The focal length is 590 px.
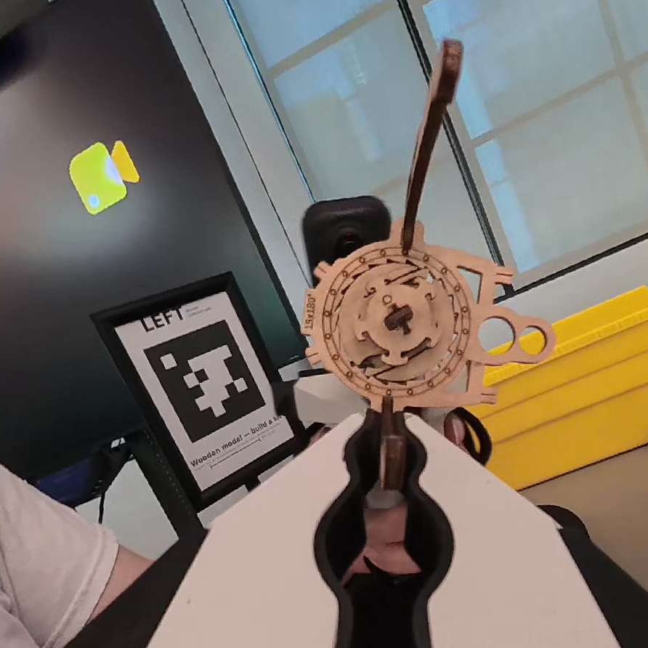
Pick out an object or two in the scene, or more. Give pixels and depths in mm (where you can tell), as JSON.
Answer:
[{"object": "big gridded window", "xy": [636, 15]}, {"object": "dark monitor", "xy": [54, 219], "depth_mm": 1655}]

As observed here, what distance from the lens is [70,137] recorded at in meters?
1.633

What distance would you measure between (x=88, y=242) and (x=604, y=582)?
1698 millimetres

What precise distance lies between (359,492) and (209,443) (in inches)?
33.04

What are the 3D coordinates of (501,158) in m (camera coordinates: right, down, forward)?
(0.831, -0.724, 2.881)

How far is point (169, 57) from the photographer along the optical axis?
157.4 centimetres

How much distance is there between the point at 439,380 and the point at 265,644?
0.286 ft

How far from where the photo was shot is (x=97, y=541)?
0.444 metres

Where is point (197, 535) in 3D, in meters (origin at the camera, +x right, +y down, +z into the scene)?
(-0.020, 0.034, 0.090)

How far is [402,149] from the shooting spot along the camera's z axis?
2995 millimetres

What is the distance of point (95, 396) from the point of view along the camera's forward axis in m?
1.668

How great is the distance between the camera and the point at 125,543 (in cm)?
272.8

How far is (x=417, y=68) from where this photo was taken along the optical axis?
116.60 inches

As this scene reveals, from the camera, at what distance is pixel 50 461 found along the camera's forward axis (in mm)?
1713
